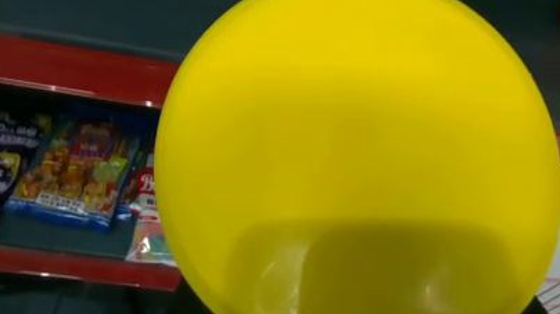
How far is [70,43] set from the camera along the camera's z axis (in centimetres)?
37.9

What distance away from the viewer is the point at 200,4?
1.443 ft

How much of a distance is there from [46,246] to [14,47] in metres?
0.417

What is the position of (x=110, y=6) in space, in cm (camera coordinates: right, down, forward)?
(-15.1, -13.5, 42.0)

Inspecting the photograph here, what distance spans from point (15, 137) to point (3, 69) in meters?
0.470

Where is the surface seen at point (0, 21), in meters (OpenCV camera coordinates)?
(-0.226, -0.110, 0.383)

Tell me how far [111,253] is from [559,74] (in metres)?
0.644

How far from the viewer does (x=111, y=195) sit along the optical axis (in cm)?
73.7

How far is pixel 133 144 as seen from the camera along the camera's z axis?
2.638 feet

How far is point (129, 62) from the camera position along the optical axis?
378 mm

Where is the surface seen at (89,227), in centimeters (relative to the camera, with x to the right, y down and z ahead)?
(-29.6, 11.1, 71.6)

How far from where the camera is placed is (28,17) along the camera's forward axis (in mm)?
392

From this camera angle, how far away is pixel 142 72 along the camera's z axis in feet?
1.249

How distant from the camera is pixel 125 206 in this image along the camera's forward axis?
2.440 feet

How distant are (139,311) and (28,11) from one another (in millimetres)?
826

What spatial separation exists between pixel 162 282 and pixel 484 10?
592 millimetres

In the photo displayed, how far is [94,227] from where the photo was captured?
71.5cm

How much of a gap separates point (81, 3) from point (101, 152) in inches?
15.91
